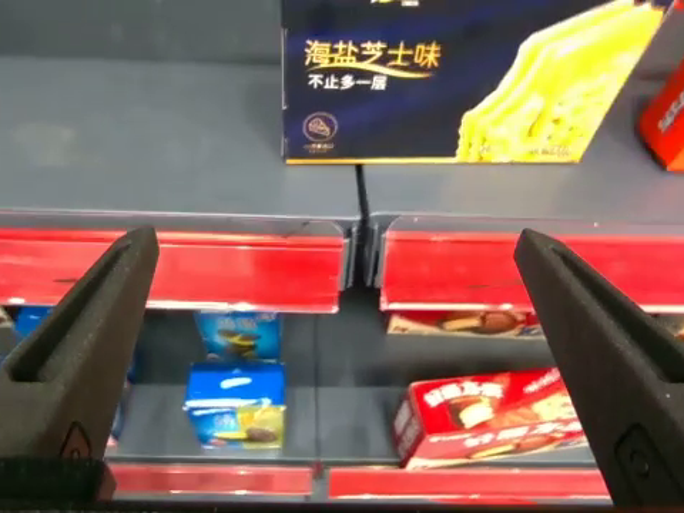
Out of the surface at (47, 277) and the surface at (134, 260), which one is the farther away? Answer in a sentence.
That's the surface at (47, 277).
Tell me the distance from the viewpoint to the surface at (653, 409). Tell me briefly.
Roughly 7.8 centimetres from the viewpoint.
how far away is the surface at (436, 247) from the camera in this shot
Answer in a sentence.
The camera is 22.3 centimetres from the surface at (436, 247).
